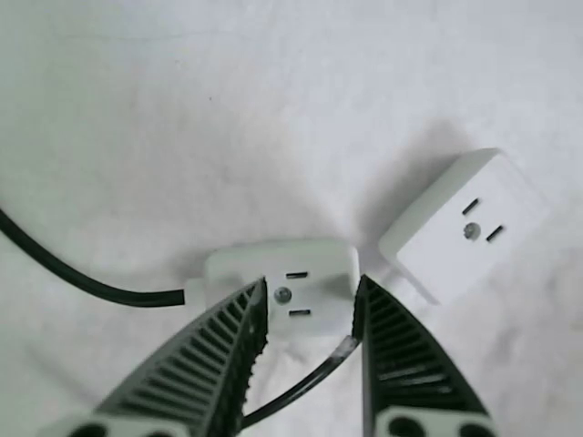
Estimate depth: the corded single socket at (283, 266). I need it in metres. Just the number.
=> 0.125
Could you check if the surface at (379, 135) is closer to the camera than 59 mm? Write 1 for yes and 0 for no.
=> 0
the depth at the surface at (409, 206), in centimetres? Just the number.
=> 14.2
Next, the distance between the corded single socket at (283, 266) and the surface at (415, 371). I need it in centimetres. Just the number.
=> 5.1
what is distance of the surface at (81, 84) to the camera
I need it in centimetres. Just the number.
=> 13.1
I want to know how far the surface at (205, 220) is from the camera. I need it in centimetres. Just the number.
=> 13.9
